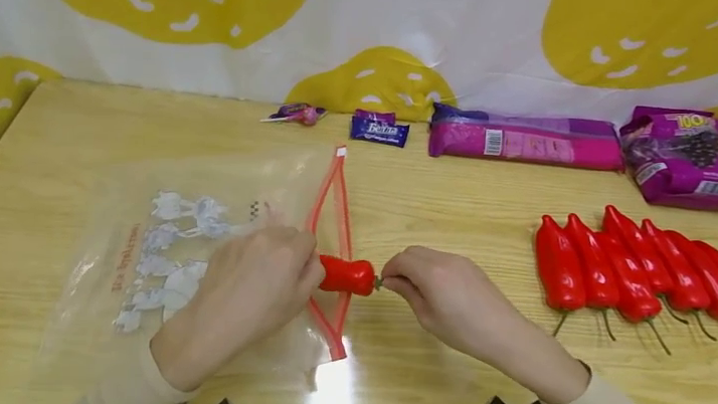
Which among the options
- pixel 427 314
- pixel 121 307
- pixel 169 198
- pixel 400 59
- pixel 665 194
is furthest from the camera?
pixel 665 194

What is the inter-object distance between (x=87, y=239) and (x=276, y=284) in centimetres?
27.7

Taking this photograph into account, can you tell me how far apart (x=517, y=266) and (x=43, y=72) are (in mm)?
684

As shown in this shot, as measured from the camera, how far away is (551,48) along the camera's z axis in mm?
595

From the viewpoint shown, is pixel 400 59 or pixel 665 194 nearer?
pixel 400 59

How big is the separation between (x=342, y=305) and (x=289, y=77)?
1.166 feet

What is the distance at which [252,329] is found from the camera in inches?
13.03

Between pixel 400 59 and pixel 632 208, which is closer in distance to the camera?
pixel 400 59

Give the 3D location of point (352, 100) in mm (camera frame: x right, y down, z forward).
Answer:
(-10, -165, 662)

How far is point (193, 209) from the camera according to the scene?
0.519 m

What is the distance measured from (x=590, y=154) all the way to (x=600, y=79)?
0.123 metres

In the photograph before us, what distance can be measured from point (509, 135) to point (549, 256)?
0.199 m

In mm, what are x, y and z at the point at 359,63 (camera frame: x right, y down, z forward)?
(0, -206, 606)

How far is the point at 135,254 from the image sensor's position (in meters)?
0.494

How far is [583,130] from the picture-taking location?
708 mm

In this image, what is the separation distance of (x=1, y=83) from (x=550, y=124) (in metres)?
0.738

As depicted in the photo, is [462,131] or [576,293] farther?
[462,131]

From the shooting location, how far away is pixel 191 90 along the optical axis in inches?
25.14

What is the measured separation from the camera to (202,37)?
57.4cm

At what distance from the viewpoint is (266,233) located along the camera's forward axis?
36.5 cm

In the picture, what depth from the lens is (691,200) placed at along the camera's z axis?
0.674m

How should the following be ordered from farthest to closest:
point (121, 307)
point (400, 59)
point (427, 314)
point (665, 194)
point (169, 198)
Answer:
point (665, 194), point (400, 59), point (169, 198), point (121, 307), point (427, 314)

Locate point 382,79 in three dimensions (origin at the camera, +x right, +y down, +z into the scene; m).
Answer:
(0.033, -0.190, 0.636)
